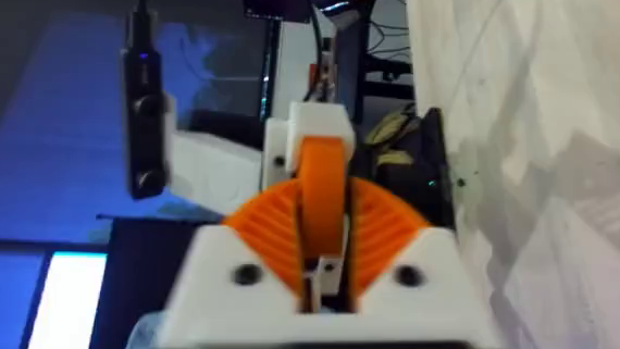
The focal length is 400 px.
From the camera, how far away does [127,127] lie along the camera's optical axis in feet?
1.017

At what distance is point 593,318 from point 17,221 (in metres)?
2.597

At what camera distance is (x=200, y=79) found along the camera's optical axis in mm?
2594

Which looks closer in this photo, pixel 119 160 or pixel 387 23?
pixel 119 160

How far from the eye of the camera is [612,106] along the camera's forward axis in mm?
226

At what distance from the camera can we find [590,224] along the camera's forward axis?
9.29 inches

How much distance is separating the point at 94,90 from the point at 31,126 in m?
0.399

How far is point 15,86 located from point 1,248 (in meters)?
0.983

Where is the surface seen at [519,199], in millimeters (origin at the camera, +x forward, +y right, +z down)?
(307, 163, 19)

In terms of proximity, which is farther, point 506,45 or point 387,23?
point 387,23

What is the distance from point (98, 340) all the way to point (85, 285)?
1.417 ft

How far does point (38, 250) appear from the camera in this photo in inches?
83.59

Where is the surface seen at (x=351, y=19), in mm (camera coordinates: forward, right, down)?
(924, 98, -365)

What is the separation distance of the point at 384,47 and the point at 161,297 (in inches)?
74.10

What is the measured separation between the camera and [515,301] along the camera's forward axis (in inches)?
11.89

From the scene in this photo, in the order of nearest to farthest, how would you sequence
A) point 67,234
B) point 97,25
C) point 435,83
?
point 435,83 → point 67,234 → point 97,25

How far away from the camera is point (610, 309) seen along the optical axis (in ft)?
0.713

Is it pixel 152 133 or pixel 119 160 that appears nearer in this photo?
pixel 152 133

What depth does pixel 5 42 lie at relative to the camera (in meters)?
2.513

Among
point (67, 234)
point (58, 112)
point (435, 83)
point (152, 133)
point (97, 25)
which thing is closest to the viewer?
point (152, 133)

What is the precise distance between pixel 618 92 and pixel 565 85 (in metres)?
0.045

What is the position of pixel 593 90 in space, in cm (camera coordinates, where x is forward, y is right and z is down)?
(24.1, 17.5, -5.2)

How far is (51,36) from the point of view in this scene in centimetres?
255.8
